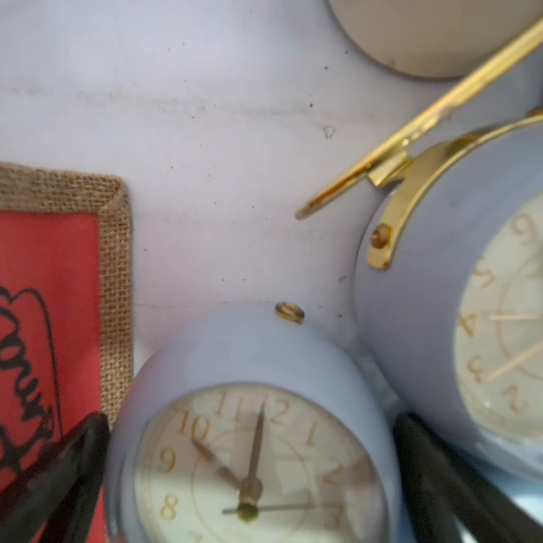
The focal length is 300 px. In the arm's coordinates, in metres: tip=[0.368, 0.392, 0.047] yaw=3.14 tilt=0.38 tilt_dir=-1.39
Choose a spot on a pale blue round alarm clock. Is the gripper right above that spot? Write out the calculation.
Pale blue round alarm clock: pixel (247, 469)
Going straight down, the gripper lands at: (250, 433)
Offset right in the picture: about 0.000 m
Offset up in the picture: about 0.001 m
Picture right, in the arm's axes = (cos(yaw), sin(yaw)) = (cos(3.14), sin(3.14)) = (-1.000, 0.002)
Picture up, in the arm's axes = (-sin(yaw), cos(yaw)) = (-0.002, -1.000)
Move = offset right * picture right + offset up * picture up = 0.000 * (-1.000, 0.002) + 0.001 * (-0.002, -1.000) = (0.000, -0.001) m
New position = tip + move = (0.368, 0.392) + (0.000, -0.001) = (0.368, 0.391) m
Distance to move = sqrt(0.000^2 + (-0.001)^2) = 0.001 m
Lined up (within 0.02 m)? 0.001 < 0.02, so yes
